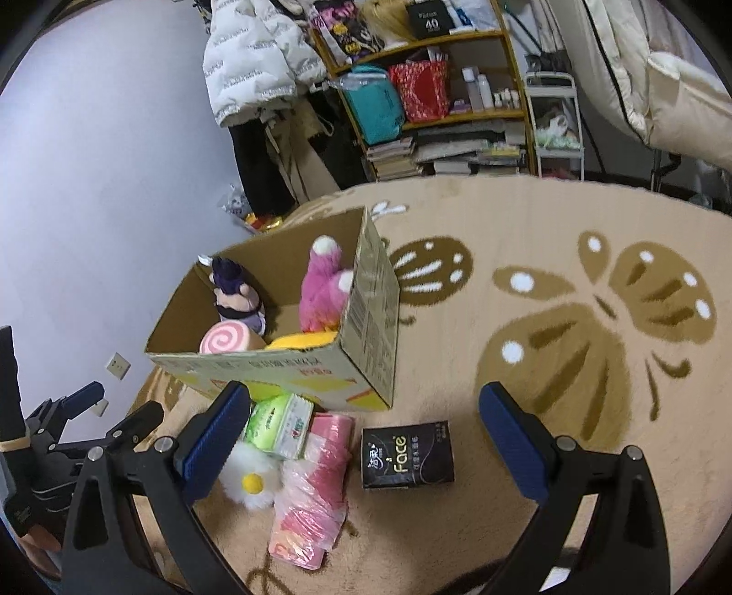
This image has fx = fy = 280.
The depth of the point at <359, 446> is 8.3 inches.
The vector from the point at <359, 446> to the point at <410, 404> has a length of 2.2 inches.
Between the point at <529, 250> and the point at <379, 205>, the object deeper in the scene is the point at <379, 205>.
As the crow flies, the point at <379, 205> to the point at <374, 464> is 16.3 inches.
